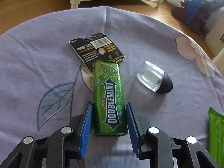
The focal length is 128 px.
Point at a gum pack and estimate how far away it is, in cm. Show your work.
Position in the image: (109, 101)
Opposite edges: (93, 99), (123, 97)
Size in the image = sqrt((123 - 93)^2 + (99 - 97)^2) = 30 px
True size ≈ 2.9 cm
Depth = focal length * true size / size in the image = 128 * 2.9 / 30 = 12.4 cm
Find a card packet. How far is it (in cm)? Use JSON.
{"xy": [96, 49], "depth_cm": 17.6}
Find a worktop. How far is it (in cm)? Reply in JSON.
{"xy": [3, 83], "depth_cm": 11.1}
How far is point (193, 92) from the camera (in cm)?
17.9
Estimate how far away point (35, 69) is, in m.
0.135
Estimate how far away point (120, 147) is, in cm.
11.1
